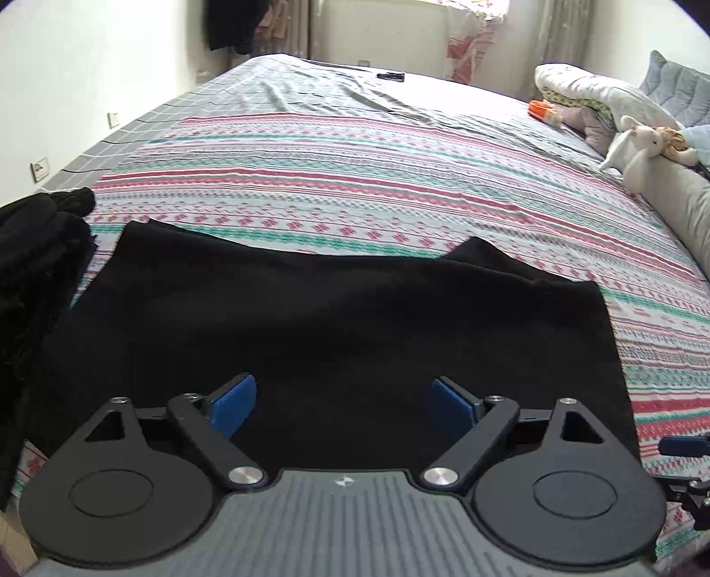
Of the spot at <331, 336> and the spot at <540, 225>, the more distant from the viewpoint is the spot at <540, 225>.
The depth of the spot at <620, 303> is 0.306 m.
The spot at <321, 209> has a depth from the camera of 0.367 m.
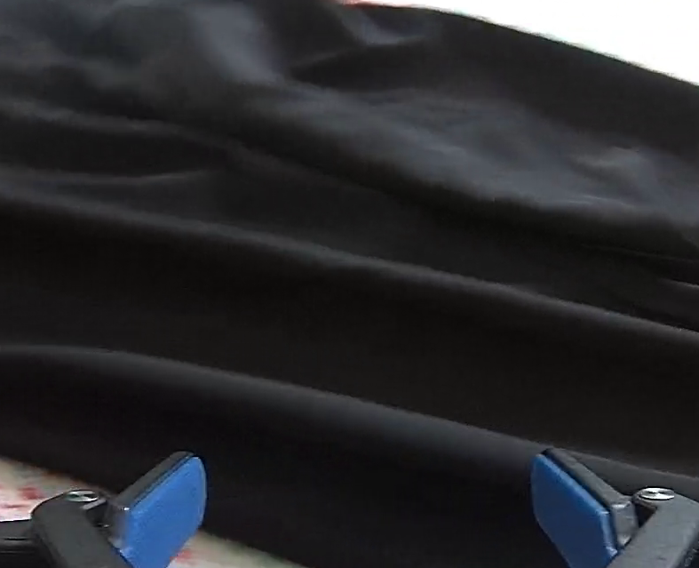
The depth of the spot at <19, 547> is 0.079 m.
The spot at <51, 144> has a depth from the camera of 0.311 m.
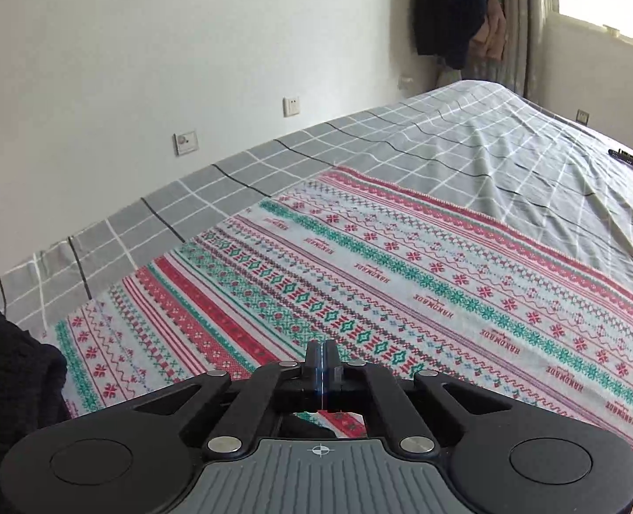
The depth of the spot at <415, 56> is 1.687 m.
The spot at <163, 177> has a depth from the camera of 1.065 m.
